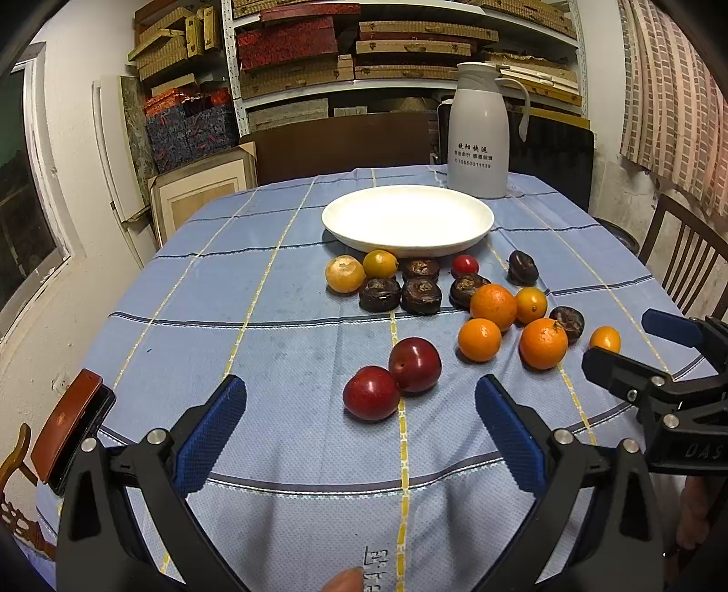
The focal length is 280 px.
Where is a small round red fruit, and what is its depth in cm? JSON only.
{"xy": [415, 366], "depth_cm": 18.9}
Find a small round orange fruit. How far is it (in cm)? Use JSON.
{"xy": [544, 342], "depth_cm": 18.9}
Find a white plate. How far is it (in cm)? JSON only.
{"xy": [408, 221], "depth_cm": 42.8}
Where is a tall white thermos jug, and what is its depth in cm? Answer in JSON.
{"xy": [478, 146], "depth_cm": 45.5}
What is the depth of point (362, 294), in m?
0.28
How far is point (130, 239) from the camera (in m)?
1.06
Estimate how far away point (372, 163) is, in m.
1.20
